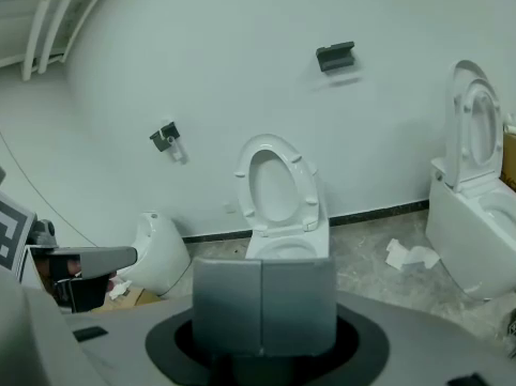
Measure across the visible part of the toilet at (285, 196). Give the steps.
Actual size ~ 36.8 cm
Edges: (240, 203), (321, 192)
Size in the image = sqrt((321 - 240)**2 + (203 - 192)**2) = 82 px
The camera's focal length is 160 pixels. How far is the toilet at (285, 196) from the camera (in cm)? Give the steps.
Distance = focal length * actual size / size in the image = 160 * 36.8 / 82 = 71.8 cm
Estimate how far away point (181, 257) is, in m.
1.287
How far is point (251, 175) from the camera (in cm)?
69.1
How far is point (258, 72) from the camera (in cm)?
69.5
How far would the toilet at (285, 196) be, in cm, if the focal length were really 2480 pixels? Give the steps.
Distance = focal length * actual size / size in the image = 2480 * 36.8 / 82 = 1113.0 cm
